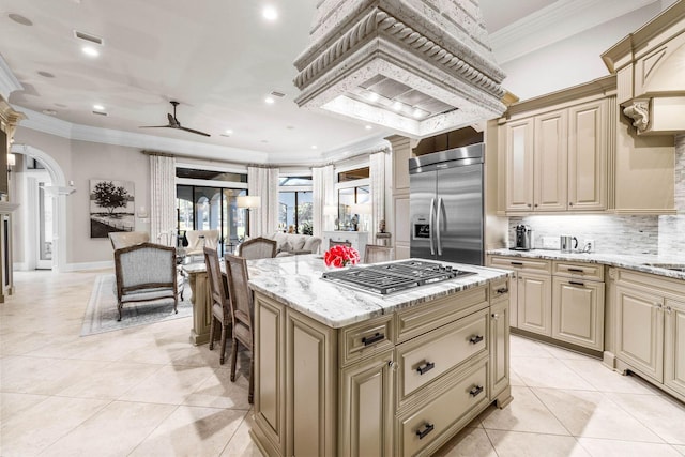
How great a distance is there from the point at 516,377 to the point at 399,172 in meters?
3.03

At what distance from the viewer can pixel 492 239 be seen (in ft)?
11.2

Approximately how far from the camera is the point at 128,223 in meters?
7.50

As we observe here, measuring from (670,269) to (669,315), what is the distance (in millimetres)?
415

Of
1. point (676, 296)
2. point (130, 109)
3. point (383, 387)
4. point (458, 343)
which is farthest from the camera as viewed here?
point (130, 109)

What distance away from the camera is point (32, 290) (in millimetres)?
5176

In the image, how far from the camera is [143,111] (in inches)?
228

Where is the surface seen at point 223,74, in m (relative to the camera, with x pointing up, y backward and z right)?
(2.25, -4.34, -1.74)

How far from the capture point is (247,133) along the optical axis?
7250 mm

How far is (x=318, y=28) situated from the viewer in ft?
4.58

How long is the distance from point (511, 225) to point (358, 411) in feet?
10.9

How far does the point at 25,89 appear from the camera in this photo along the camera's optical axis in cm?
484

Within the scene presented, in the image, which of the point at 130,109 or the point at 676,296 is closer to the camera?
the point at 676,296

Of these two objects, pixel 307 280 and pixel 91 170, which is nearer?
pixel 307 280

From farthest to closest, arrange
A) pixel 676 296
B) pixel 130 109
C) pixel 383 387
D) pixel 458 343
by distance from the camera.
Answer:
pixel 130 109 > pixel 676 296 > pixel 458 343 > pixel 383 387

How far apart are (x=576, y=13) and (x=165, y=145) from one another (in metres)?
8.67

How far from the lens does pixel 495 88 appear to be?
5.24ft

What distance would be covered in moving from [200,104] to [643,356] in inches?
262

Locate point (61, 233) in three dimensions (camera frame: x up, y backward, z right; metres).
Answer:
(-0.12, -6.79, -6.42)

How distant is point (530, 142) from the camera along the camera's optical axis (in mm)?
3275

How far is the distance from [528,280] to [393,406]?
2463mm

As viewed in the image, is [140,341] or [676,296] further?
[140,341]

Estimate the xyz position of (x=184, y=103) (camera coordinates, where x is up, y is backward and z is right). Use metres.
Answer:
(2.27, -5.38, -2.86)
